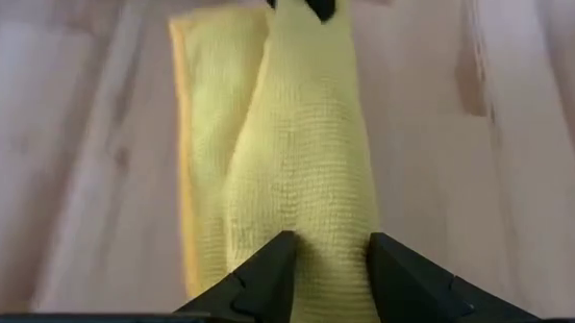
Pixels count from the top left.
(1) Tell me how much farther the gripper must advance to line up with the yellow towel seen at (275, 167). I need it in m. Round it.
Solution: 0.01
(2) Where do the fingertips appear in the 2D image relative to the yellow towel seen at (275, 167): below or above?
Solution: below
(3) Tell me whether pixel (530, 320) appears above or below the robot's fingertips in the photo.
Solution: below
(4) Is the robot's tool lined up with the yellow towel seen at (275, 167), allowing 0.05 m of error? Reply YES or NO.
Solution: YES
